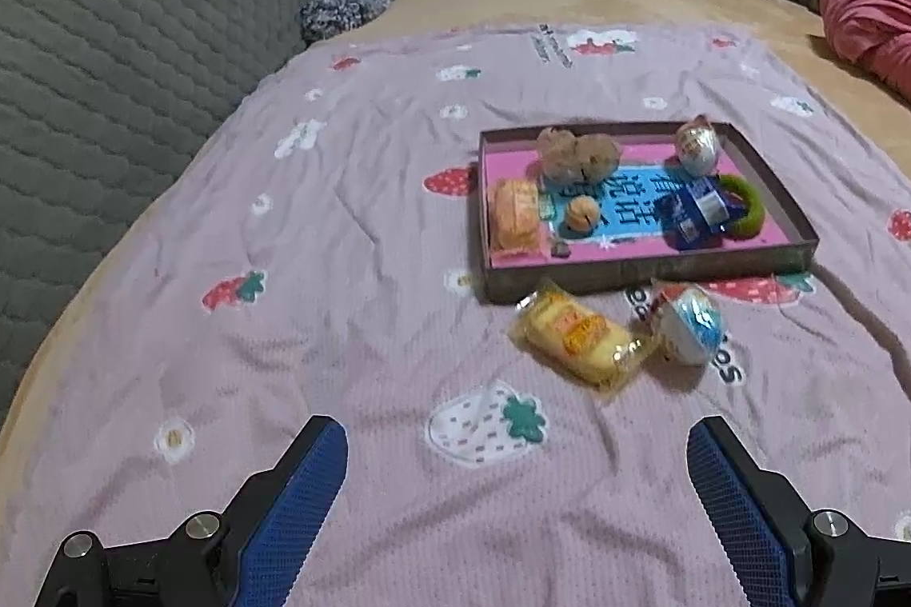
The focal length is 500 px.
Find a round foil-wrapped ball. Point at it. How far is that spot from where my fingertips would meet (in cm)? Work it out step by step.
Where the fingertips would meet: pixel (520, 417), depth ≈ 13.1 cm
Round foil-wrapped ball: pixel (687, 319), depth ≈ 31.1 cm
Ahead = object depth - fingertip depth = 31.1 - 13.1 = 18.0 cm
Right of the fingertips ≈ 10.9 cm
Down from the fingertips ≈ -1.4 cm
Total distance = sqrt(ahead^2 + right^2 + down^2) = sqrt(18.0^2 + 10.9^2 + (-1.4)^2) = 21.1 cm
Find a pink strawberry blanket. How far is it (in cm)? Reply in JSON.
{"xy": [518, 593], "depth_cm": 22.9}
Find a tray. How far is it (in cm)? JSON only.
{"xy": [642, 171], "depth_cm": 52.4}
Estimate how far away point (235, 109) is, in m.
0.797
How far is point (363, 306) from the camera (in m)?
0.388
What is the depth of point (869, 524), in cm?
22.6
